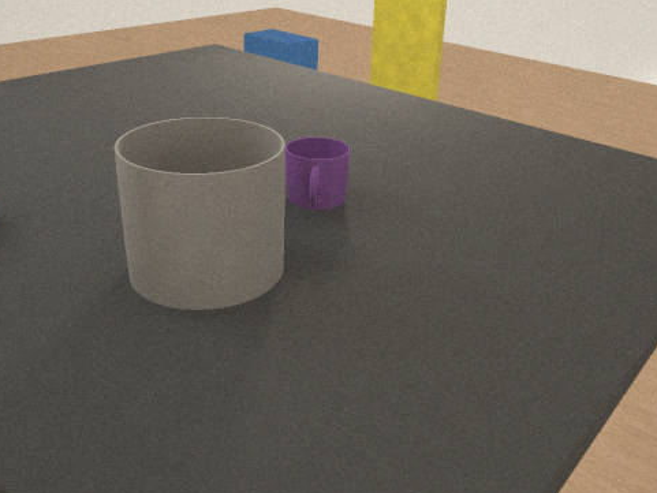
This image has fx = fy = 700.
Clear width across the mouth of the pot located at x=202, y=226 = 15.1 centimetres
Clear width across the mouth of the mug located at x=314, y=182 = 7.7 centimetres
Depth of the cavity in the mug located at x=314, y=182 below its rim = 6.6 centimetres
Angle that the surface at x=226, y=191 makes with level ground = 90°
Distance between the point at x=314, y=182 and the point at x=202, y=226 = 21.4 centimetres
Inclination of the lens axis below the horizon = 29°
